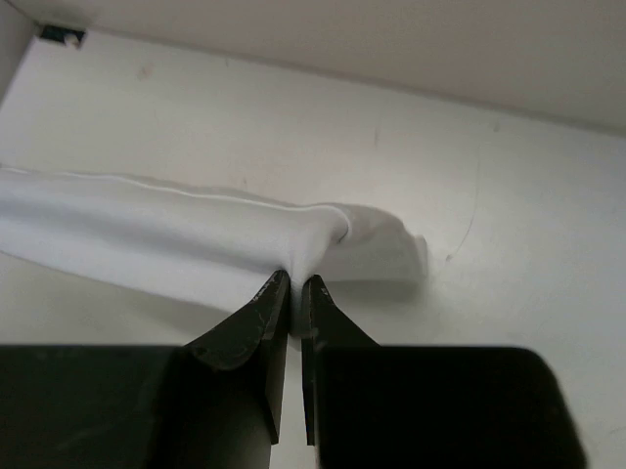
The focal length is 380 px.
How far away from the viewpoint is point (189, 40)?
1.812 ft

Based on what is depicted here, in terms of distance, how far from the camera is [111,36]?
63.4 centimetres

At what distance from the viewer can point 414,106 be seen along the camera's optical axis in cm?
47.2

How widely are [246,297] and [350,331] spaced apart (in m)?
0.092

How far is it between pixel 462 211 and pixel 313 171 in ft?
0.606

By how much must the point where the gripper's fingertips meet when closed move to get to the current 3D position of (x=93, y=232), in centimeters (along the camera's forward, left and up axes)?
(5.6, 11.3, 1.9)

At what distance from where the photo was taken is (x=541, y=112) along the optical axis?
424mm

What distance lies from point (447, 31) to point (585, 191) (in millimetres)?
222

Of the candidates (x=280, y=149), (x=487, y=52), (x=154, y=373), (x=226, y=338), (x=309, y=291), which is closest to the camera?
(x=154, y=373)

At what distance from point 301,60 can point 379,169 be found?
180 millimetres

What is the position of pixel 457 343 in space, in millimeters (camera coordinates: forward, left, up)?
(397, -150, -111)

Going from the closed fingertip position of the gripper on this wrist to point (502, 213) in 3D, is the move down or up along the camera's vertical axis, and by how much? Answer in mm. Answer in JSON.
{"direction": "up", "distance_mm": 43}

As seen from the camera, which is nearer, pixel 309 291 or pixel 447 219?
pixel 309 291

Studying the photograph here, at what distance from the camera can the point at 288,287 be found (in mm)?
136

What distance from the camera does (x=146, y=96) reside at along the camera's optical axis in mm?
588

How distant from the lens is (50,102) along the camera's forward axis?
2.095ft

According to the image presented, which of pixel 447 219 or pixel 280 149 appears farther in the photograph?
pixel 280 149

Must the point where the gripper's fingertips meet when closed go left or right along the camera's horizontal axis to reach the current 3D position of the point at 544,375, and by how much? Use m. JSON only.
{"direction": "right", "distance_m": 0.027}

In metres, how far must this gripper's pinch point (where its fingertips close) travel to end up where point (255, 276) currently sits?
0.026

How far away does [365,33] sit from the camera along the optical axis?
40.5 centimetres

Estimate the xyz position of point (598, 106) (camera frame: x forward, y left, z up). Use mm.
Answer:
(384, -288, 133)

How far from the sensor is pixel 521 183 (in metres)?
0.419

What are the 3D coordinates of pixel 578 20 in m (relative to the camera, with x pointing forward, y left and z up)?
(0.303, -0.211, 0.173)

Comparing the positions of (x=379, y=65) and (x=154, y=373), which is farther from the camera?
(x=379, y=65)

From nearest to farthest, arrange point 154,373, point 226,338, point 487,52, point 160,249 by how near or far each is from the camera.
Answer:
point 154,373, point 226,338, point 160,249, point 487,52

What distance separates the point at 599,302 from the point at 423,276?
170 millimetres

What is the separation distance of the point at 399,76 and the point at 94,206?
1.252 ft
